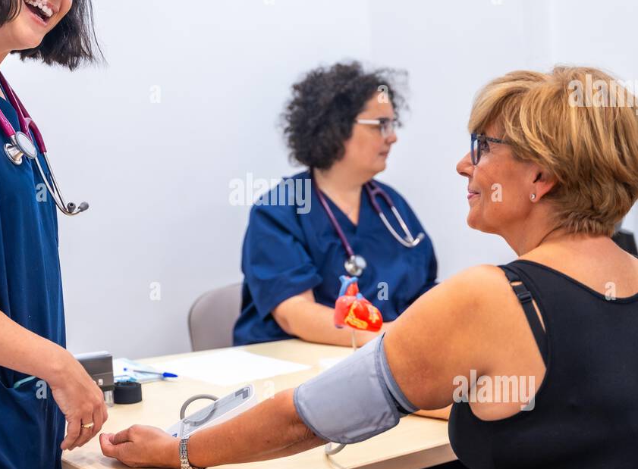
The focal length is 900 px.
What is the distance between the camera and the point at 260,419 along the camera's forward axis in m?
1.36

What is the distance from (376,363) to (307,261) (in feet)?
4.73

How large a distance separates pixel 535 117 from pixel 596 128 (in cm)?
8

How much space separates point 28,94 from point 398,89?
127cm

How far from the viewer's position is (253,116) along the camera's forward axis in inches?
133

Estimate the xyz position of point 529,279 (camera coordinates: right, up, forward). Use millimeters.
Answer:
(277, -59, 1208)

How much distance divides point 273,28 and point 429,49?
0.60m

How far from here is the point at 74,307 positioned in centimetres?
293

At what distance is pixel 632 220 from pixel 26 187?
215 cm

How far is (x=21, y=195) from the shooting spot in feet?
4.74

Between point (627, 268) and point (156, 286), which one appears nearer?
point (627, 268)

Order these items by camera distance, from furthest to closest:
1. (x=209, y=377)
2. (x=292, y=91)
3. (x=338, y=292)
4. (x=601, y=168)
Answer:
(x=292, y=91) > (x=338, y=292) > (x=209, y=377) > (x=601, y=168)

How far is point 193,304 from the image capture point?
3.05 metres

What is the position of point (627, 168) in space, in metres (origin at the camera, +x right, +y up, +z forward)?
(0.43, 0.09, 1.29)

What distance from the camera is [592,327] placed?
1.20 meters

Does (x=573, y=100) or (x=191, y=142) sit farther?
(x=191, y=142)

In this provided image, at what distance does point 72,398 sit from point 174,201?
6.00 ft

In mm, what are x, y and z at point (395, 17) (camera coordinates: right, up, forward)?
(302, 860, 3575)

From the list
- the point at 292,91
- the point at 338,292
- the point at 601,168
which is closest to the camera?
the point at 601,168

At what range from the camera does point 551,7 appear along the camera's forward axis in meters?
3.19

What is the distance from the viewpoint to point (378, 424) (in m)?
1.29

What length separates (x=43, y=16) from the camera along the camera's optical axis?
1.56m
